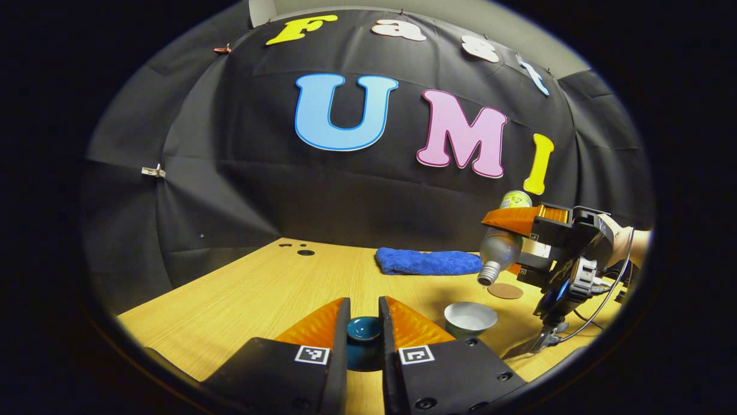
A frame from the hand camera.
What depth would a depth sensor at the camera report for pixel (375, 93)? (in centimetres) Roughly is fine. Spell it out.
fifty-two centimetres
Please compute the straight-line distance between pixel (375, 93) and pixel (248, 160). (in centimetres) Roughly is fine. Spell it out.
forty-nine centimetres
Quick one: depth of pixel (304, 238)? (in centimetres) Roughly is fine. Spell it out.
sixty-three centimetres
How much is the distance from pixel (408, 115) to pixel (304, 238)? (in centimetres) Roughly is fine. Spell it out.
fifty-nine centimetres
